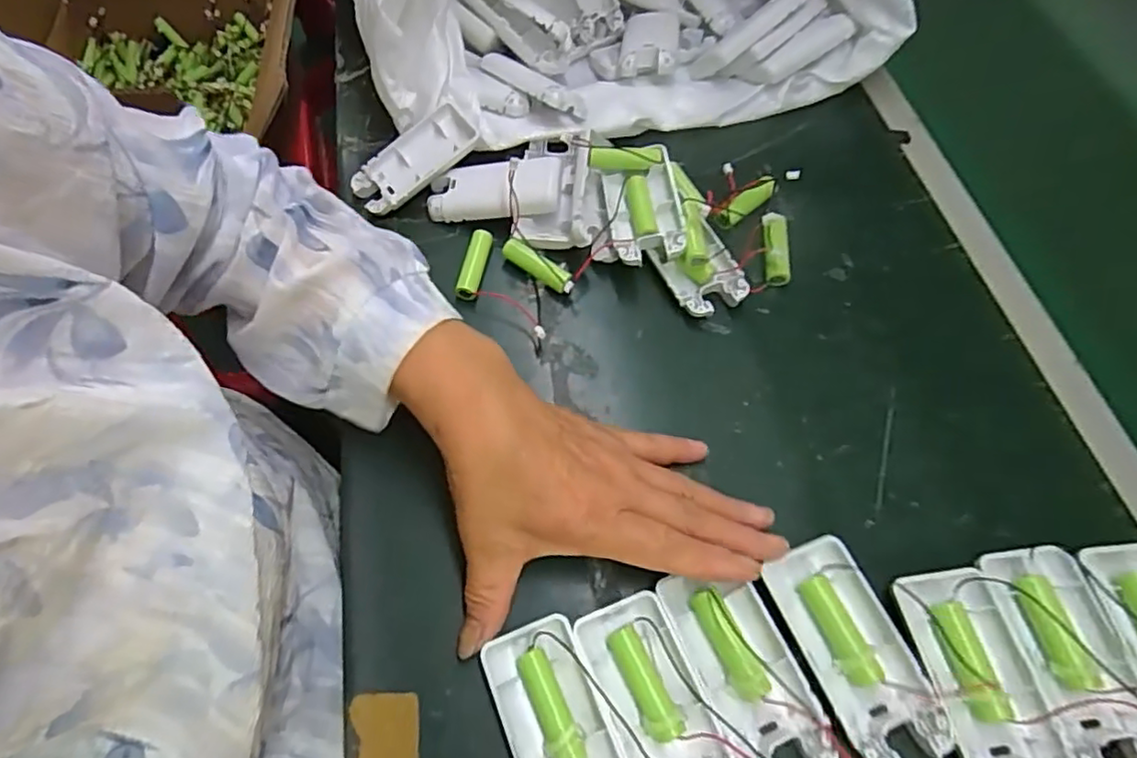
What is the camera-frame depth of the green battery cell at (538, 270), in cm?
42.6
